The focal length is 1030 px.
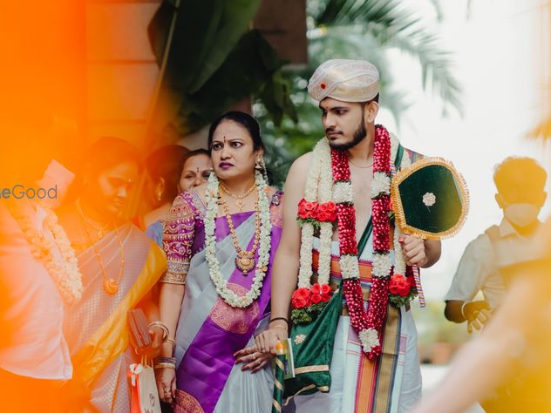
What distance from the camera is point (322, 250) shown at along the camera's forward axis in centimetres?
387

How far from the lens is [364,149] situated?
13.2ft

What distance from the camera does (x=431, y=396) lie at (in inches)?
50.3

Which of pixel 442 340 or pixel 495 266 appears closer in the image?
pixel 495 266

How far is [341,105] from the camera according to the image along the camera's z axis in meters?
3.94

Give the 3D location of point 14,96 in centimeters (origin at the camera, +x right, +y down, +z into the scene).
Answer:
(-98, -41, 392)

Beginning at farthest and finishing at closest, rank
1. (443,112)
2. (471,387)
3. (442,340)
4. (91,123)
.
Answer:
(442,340)
(443,112)
(91,123)
(471,387)

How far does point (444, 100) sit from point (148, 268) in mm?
6855

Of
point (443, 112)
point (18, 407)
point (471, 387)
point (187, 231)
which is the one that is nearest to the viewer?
point (471, 387)

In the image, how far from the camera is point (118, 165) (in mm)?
4032

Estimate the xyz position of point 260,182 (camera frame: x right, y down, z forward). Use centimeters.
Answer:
(-6, -10, 437)

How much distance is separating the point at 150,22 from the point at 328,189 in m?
2.06

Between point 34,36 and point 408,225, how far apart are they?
5.87 feet

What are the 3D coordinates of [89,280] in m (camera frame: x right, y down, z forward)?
(-0.70, 0.28, 3.91)

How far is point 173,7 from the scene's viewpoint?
17.8 feet

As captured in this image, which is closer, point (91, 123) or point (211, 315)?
point (211, 315)

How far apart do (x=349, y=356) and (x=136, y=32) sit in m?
2.56

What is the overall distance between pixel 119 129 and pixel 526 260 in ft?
14.0

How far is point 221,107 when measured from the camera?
5923 millimetres

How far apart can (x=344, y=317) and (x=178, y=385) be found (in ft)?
2.70

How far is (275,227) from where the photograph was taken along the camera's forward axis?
4284mm

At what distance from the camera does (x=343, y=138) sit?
3.95 meters
